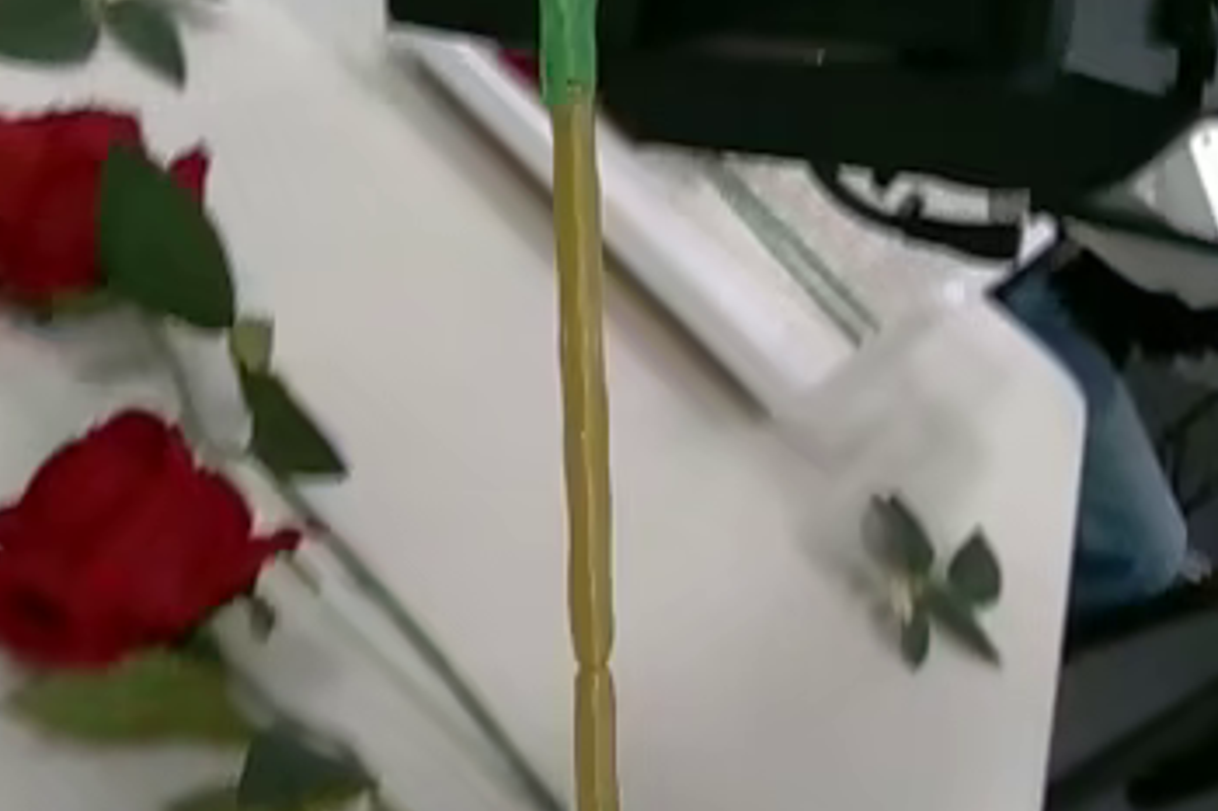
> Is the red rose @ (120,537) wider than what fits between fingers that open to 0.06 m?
yes
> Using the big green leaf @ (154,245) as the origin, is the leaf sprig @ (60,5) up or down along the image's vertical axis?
up
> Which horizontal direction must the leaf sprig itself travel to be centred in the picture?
right
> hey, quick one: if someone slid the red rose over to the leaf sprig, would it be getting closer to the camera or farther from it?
farther
